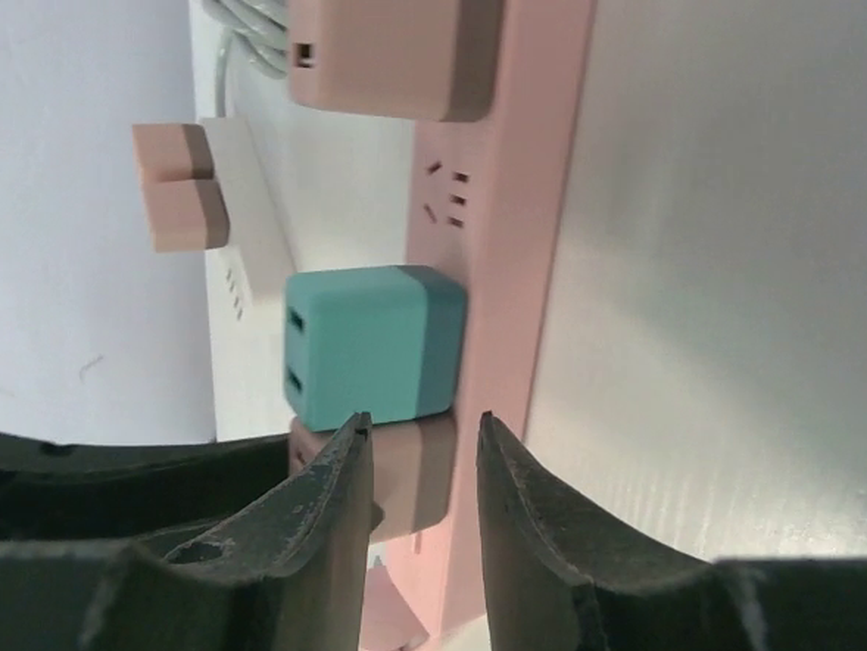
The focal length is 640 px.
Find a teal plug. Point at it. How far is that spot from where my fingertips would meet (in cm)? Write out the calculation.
Where the fingertips would meet: at (425, 426), depth ≈ 14.9 cm
Teal plug: at (373, 317), depth ≈ 16.6 cm
Ahead = object depth − fingertip depth = 16.6 − 14.9 = 1.7 cm
Right of the fingertips ≈ -1.4 cm
Down from the fingertips ≈ -2.6 cm
Total distance = √(ahead² + right² + down²) = √(1.7² + (-1.4)² + (-2.6)²) = 3.4 cm
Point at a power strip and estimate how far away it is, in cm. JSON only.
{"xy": [250, 265], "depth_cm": 38.7}
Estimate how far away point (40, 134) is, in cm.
58.4
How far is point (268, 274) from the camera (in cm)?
38.8
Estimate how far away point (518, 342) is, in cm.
19.1
